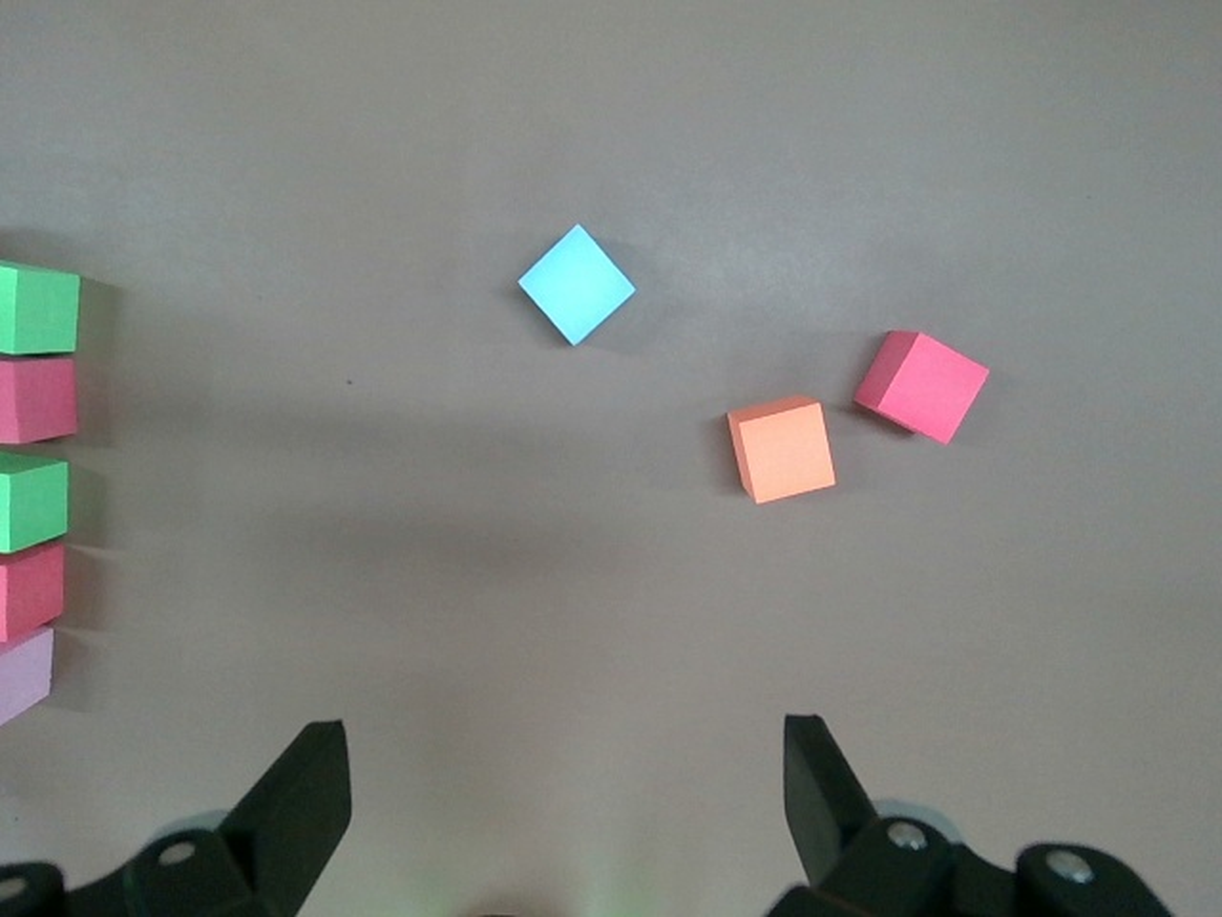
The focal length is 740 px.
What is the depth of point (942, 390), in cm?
53.2
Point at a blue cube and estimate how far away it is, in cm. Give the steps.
Location: (575, 281)
Edges: (548, 252), (604, 317)
Size in the image = √((604 - 548)² + (317 - 252)²) = 86 px
Real size ≈ 5.9 cm
Depth = focal length × real size / size in the image = 740 × 5.9 / 86 = 50.8 cm
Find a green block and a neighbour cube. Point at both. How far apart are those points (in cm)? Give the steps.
Green block: pixel (41, 300), depth ≈ 53.3 cm
Neighbour cube: pixel (783, 449), depth ≈ 53.6 cm
Offset in the image plane ≈ 55.1 cm
Depth offset = 53.6 - 53.3 = 0.3 cm
Straight-line distance = √(offset in the image plane² + depth offset²) = √(55.1² + 0.3²) = 55.1 cm
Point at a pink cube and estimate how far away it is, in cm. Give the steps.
Location: (923, 383)
Edges: (875, 360), (967, 408)
Size in the image = √((967 - 875)² + (408 - 360)²) = 104 px
Real size ≈ 7.4 cm
Depth = focal length × real size / size in the image = 740 × 7.4 / 104 = 52.7 cm
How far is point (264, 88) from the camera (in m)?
0.544
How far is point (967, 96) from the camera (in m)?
0.550
